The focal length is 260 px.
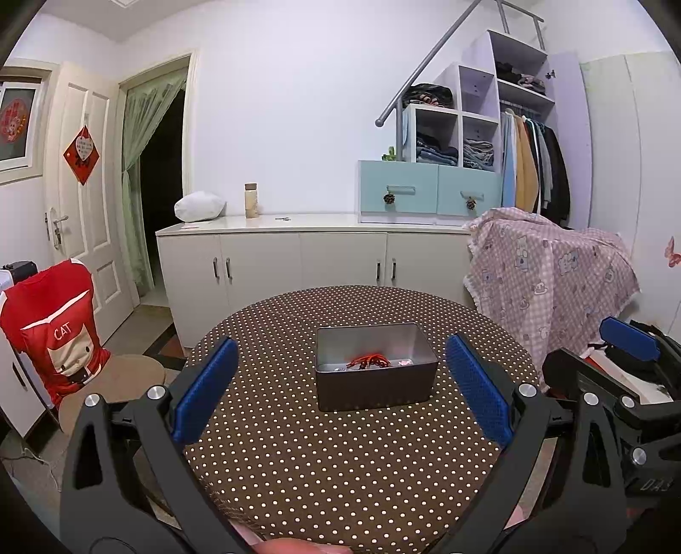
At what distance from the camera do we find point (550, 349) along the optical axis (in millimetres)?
732

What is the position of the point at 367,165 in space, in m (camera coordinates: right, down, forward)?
(0.114, -0.431, 1.103)

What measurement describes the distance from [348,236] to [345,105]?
2.762 feet

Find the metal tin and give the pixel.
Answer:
(377,367)

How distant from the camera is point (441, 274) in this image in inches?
45.52

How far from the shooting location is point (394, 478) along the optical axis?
0.613ft

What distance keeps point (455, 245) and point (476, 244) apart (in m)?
0.10

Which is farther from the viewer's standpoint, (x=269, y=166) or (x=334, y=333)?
(x=269, y=166)

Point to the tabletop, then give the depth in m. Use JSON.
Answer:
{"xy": [341, 469], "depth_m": 0.200}

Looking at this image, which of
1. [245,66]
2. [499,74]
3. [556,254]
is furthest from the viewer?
[245,66]

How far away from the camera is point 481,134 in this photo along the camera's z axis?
1194 mm

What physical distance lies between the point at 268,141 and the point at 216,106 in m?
0.47

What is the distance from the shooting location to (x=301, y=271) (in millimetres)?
1146

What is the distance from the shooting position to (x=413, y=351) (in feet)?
1.17

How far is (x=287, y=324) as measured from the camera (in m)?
0.47

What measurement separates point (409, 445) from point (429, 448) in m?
0.02

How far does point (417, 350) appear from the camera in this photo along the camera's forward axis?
343mm

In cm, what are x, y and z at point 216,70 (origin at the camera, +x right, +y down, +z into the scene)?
(-83.2, -127.4, 124.2)

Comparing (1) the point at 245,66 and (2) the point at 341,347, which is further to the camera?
(1) the point at 245,66
